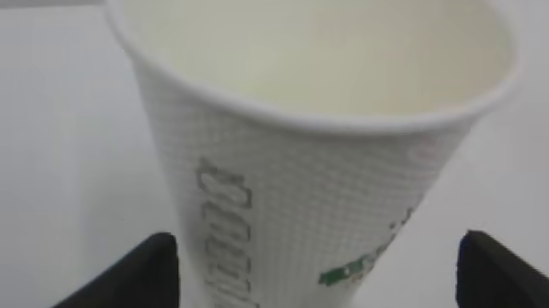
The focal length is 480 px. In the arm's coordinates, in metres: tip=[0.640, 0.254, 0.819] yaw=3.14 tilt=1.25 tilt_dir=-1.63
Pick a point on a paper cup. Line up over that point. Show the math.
Paper cup: pixel (294, 199)
Where the gripper would land: (321, 282)
Gap right in the picture ≈ -0.012 m
Gap up in the picture ≈ -0.006 m, after correcting for the viewing angle (in raw pixels, the point is above the landing spot)
Picture right, in the arm's axes = (cos(yaw), sin(yaw)) = (cos(3.14), sin(3.14)) = (-1.000, 0.002)
Picture up, in the arm's axes = (-sin(yaw), cos(yaw)) = (-0.002, -1.000)
Move = gap right × picture right + gap up × picture up = -0.012 × (-1.000, 0.002) + (-0.006) × (-0.002, -1.000) = (0.012, 0.006) m
New position = tip + move = (0.640, 0.254) + (0.012, 0.006) = (0.652, 0.260) m
Distance to move = √(0.012² + 0.006²) = 0.013 m
Lined up before moving (within 0.02 m)? 0.013 < 0.02, so yes
